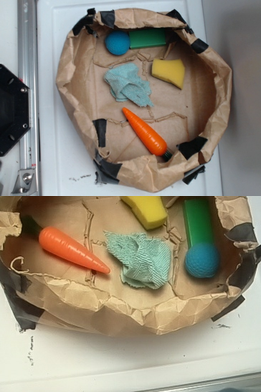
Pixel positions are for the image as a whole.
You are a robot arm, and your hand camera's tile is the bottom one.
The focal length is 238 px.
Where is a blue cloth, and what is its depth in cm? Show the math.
Position in the image: (142, 259)
Edges: (137, 287), (138, 232)
Size in pixels = √((138 - 137)² + (287 - 232)²) = 55 px
True size ≈ 6.2 cm
Depth = focal length × true size / size in pixels = 238 × 6.2 / 55 = 26.8 cm
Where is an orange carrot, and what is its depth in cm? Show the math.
Position in the image: (72, 248)
Edges: (59, 256), (69, 236)
Size in pixels = √((69 - 59)² + (256 - 236)²) = 22 px
True size ≈ 2.6 cm
Depth = focal length × true size / size in pixels = 238 × 2.6 / 22 = 28.1 cm
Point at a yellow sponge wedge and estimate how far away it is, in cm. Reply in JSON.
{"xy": [145, 203], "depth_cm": 27.6}
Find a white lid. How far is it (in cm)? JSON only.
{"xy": [111, 356], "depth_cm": 29.2}
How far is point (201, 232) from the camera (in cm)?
28.2
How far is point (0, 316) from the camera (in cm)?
29.9
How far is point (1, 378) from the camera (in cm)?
29.2
